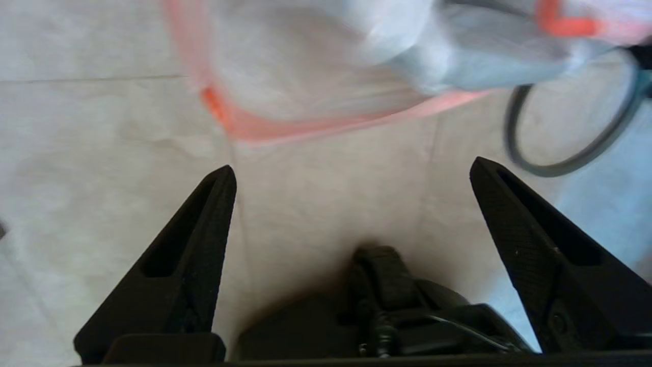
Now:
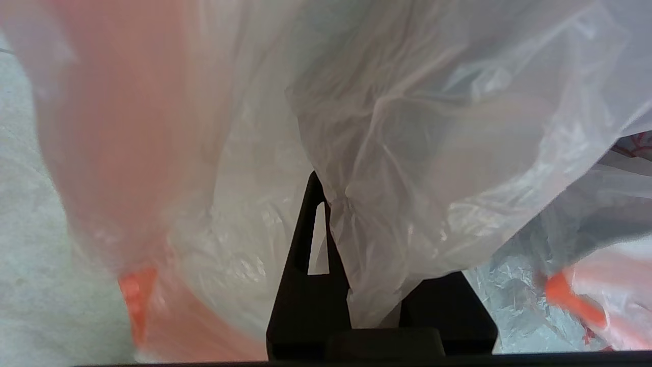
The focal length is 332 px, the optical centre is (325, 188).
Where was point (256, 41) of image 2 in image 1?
out of view
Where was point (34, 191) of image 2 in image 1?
[96, 190]
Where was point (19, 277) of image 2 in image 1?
[108, 267]
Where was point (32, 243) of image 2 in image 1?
[108, 235]
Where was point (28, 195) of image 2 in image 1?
[93, 194]
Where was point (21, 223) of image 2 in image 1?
[95, 219]
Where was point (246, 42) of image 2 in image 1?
out of view
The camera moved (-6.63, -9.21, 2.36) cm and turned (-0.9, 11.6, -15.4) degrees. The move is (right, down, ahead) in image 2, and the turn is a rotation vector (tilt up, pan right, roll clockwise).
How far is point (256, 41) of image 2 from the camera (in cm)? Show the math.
In image 1: out of view, so can't triangulate
Estimated depth ≈ 20.6 cm
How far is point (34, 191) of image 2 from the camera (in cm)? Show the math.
In image 1: (96, 190)
Lens distortion: small
Corrected for the turn = (96, 190) rotated by (0.9, -11.6, 15.4) degrees = (-10, 102)
Shift in y = 102 − 191 = -89 px
Pixels from centre = 102 − 188 = -86 px
Depth = (focal length × move down − pixels from centre × move ahead) ÷ shift = (332 × (-9.21) − (-86) × 2.36) ÷ (-89) = (-3057.72 − (-202.96)) ÷ (-89) = -2854.76 ÷ (-89) = 32.1 cm
